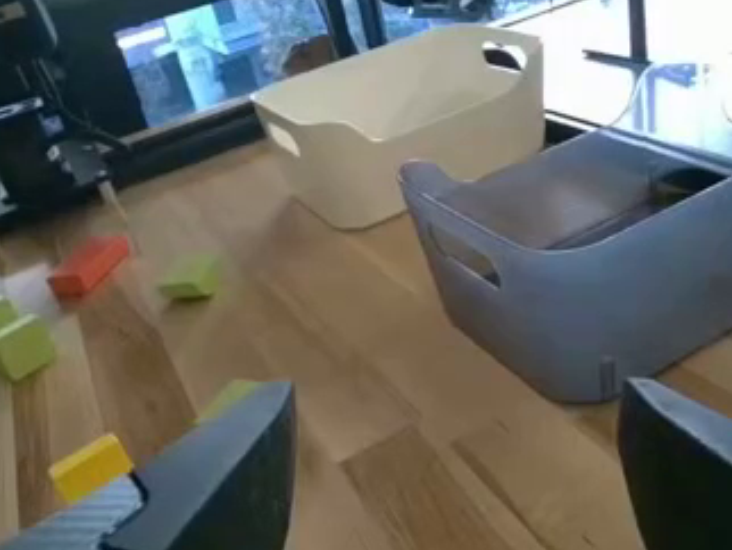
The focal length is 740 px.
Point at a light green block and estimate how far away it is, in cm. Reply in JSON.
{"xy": [26, 353], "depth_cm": 43.4}
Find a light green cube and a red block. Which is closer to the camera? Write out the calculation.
Light green cube: at (192, 280), depth ~ 46.4 cm
Red block: at (92, 262), depth ~ 53.0 cm
Depths: 46.4 < 53.0
Closer: light green cube
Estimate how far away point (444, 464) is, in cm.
30.7
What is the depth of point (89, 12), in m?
1.012
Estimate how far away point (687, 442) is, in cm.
8.5
